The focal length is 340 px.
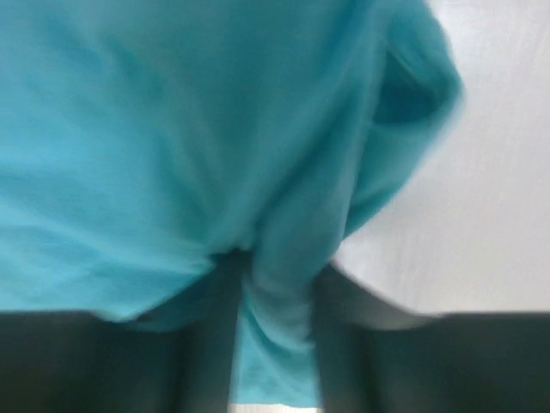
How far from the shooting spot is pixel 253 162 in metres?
0.119

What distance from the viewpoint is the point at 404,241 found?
0.159 metres

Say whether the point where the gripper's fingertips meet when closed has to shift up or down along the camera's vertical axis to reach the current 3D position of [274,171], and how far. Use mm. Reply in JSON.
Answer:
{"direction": "up", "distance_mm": 30}

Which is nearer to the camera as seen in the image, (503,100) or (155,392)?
(155,392)

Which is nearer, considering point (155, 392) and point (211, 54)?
point (155, 392)

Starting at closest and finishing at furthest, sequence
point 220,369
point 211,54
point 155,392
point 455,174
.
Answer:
point 155,392, point 220,369, point 211,54, point 455,174

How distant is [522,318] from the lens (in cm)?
3.2

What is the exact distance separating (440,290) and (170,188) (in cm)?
14.4

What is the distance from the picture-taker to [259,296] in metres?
0.143

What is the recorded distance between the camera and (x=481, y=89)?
0.119 meters

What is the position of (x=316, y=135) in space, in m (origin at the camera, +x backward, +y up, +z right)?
(-0.114, 0.025, 0.014)

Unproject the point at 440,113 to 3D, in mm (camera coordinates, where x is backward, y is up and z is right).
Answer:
(-121, 34, 60)

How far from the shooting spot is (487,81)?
0.384ft

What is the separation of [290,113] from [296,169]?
19 mm

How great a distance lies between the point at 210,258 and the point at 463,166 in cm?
11.1

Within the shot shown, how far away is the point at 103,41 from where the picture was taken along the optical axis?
0.100m

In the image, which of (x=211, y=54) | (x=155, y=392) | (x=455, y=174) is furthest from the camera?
(x=455, y=174)

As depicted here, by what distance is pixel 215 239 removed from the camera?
5.42 inches

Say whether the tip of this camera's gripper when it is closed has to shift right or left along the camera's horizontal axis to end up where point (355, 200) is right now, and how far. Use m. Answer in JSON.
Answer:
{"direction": "right", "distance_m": 0.033}

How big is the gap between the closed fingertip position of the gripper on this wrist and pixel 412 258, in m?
0.070

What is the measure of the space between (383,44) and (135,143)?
0.090m

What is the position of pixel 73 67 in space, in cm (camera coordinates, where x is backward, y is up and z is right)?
(-10.4, 4.4, -6.3)

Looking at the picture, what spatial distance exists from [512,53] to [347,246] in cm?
9.8

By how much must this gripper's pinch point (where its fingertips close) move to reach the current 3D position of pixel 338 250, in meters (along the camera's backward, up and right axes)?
(-0.015, -0.003, 0.032)

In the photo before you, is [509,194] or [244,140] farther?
[509,194]

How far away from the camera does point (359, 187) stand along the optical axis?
5.12 inches

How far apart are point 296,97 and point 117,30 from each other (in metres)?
0.057
